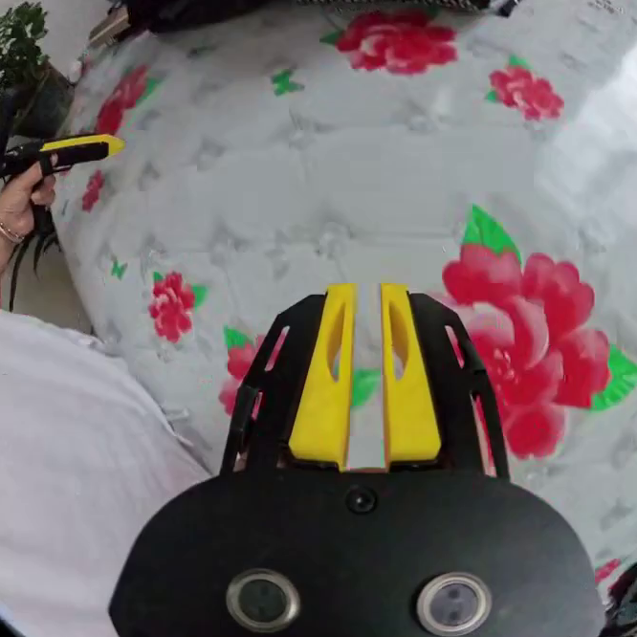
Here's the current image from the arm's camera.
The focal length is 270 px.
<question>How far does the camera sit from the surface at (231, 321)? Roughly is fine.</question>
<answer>26 centimeters</answer>
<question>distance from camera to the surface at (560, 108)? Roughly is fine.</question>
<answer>13 centimeters</answer>
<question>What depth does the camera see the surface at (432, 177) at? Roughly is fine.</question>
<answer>19 centimeters</answer>
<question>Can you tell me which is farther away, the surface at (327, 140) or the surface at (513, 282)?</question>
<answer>the surface at (327, 140)</answer>
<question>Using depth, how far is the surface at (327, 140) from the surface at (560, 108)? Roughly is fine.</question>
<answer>23 centimeters</answer>
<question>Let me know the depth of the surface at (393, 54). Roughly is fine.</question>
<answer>19 centimeters</answer>
